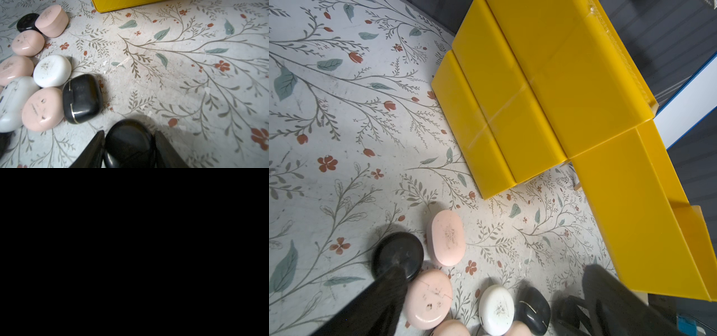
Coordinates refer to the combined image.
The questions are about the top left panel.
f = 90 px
I want to know how far the white case at column 52, row 70 is from the desk at column 189, row 81. I need it in inches.
Answer:
7.1
I want to know how far point column 181, row 43 is from the black case at column 128, row 147. I need it in inches.
Answer:
5.8
I want to know how far the pink case at column 42, row 109 is from point column 192, row 118. I need it in inches.
Answer:
6.7
I want to know how far point column 131, row 101 is from point column 55, row 151. I need it in inches.
Answer:
4.1
I want to know how far point column 71, row 84 is from point column 201, row 124. I need it in inches.
Answer:
6.0
